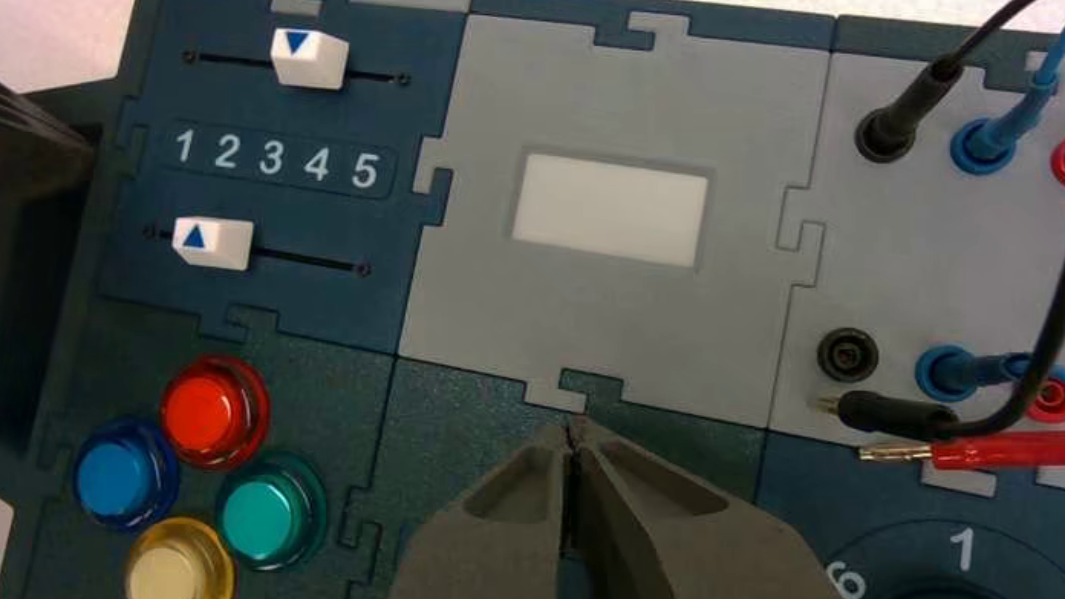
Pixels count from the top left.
A grasp on the top switch requires a jaw opening of about 19 mm.
